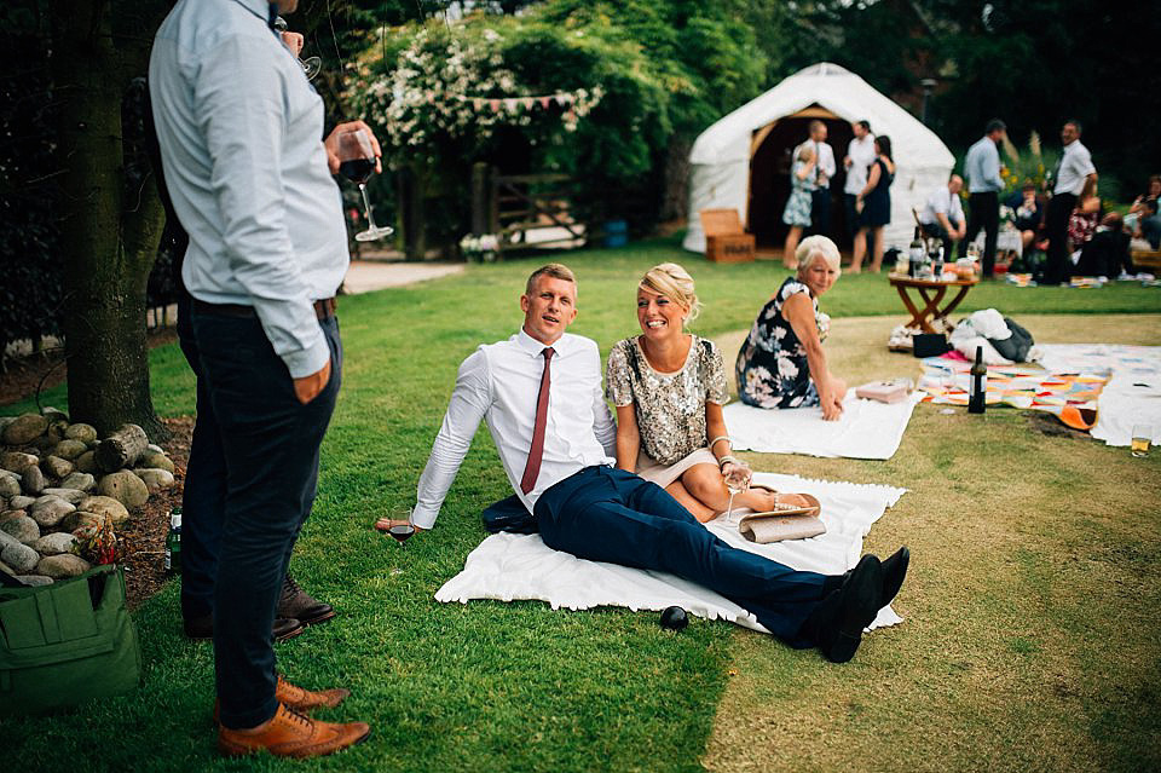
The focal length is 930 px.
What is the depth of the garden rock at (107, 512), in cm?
430.5
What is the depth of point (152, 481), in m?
4.79
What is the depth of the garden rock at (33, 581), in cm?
336.5
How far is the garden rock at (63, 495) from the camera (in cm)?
437.1
